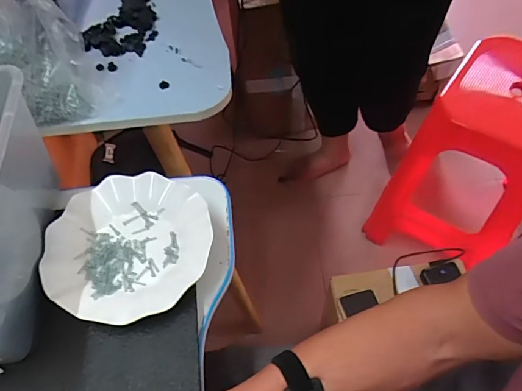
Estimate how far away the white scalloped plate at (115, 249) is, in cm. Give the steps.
Opposite edges: (43, 245), (211, 245)
Real size ≈ 18.8 cm
Size in pixels = 211 - 43 = 168 px
Focal length ≈ 410 px
Distance = focal length * real size / size in pixels = 410 * 18.8 / 168 = 45.9 cm
